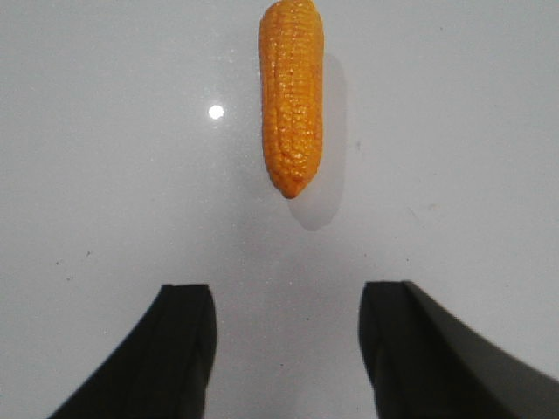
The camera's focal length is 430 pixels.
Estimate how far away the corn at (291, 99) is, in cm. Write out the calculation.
True span ≈ 3.7 cm
Opposite edges: (262, 99), (321, 99)
Apparent span = 321 - 262 = 59 px
Depth = focal length × true span / apparent span = 430 × 3.7 / 59 = 27.0 cm
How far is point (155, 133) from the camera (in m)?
0.315
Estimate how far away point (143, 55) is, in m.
0.338
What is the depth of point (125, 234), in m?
0.294
